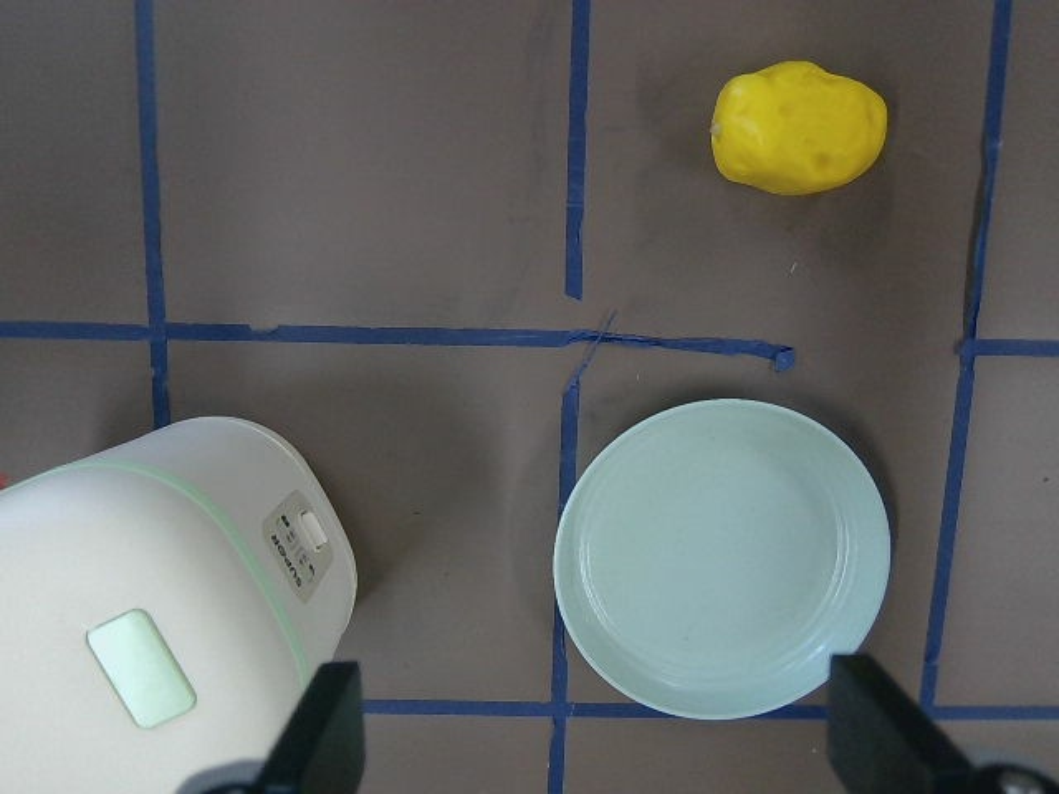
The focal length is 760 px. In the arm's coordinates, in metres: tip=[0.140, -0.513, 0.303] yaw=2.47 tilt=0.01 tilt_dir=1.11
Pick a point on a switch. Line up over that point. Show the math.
Switch: pixel (311, 530)
Spot straight below the gripper: (553, 440)
Error right in the picture ≈ -0.125 m
Error up in the picture ≈ -0.032 m
Picture right, in the arm's axes = (cos(yaw), sin(yaw)) = (cos(2.47), sin(2.47)) = (-0.783, 0.622)
Picture up, in the arm's axes = (-sin(yaw), cos(yaw)) = (-0.622, -0.783)
Move = error right × picture right + error up × picture up = -0.125 × (-0.783, 0.622) + (-0.032) × (-0.622, -0.783) = (0.118, -0.053) m
Target = tip + move = (0.140, -0.513) + (0.118, -0.053) = (0.258, -0.566) m
Length of the move = √(0.118² + (-0.053)²) = 0.129 m
Lined up before moving (within 0.02 m)? 0.129 ≥ 0.02, so no
